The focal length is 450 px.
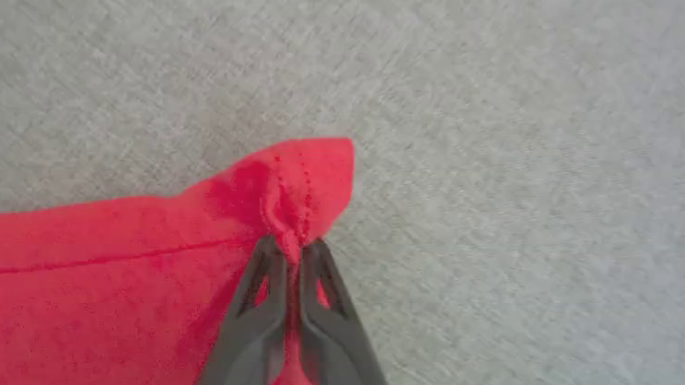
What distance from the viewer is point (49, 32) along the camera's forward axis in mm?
108

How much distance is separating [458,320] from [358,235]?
0.127 ft

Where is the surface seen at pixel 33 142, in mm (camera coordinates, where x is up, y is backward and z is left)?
(13, -104, 77)

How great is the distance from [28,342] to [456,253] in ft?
0.376

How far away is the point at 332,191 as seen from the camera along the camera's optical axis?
0.109 m

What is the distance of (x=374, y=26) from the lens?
0.139m

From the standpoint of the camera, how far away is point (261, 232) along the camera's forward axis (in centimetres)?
11.0

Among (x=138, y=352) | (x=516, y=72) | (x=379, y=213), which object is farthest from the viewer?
(x=516, y=72)

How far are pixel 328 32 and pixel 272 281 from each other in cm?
7.9

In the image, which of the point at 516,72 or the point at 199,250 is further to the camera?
the point at 516,72

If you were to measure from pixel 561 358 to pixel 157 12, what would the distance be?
0.505ft

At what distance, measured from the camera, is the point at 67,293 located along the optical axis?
3.87 inches

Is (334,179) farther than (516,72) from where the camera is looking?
No

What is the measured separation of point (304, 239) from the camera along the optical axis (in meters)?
0.103

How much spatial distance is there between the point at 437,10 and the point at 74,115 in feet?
0.363

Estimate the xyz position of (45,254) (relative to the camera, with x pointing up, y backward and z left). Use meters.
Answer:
(-0.015, -0.098, 0.069)

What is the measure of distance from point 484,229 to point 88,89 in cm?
11.8

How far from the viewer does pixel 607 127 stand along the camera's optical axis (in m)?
0.164

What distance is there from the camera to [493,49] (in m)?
0.152

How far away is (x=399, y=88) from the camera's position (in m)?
0.139

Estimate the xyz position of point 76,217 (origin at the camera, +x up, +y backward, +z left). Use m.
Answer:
(-0.006, -0.101, 0.063)

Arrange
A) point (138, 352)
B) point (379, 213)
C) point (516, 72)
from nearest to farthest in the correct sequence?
point (138, 352), point (379, 213), point (516, 72)

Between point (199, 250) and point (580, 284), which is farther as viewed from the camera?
point (580, 284)
